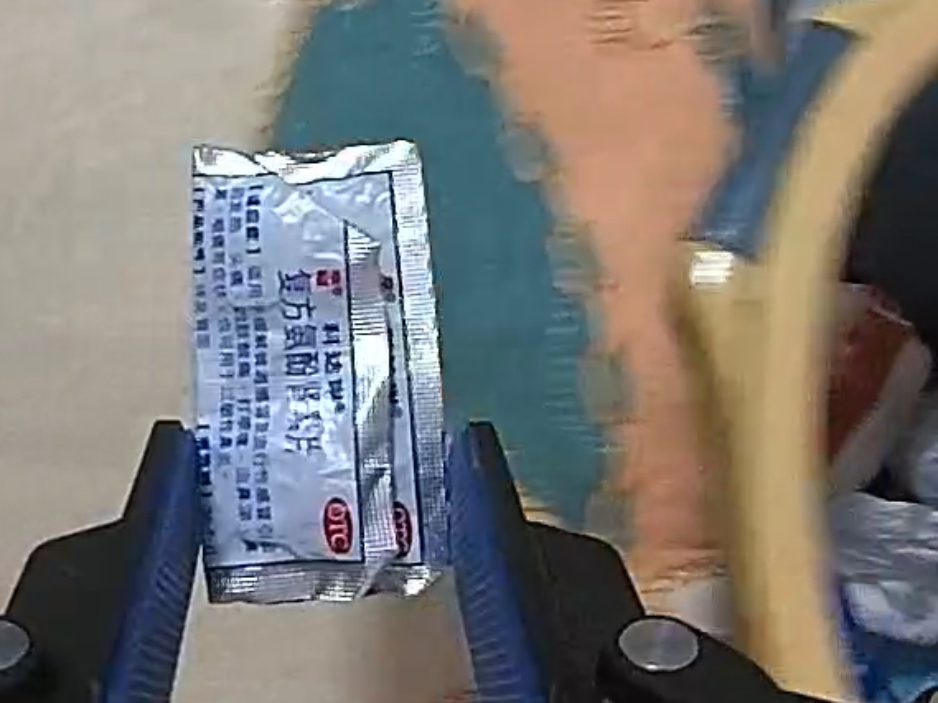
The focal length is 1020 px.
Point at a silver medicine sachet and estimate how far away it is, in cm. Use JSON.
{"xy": [312, 373], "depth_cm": 11.7}
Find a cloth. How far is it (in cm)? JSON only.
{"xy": [42, 124], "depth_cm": 24.0}
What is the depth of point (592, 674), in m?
0.075
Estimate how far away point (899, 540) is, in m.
0.312
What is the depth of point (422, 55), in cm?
23.5
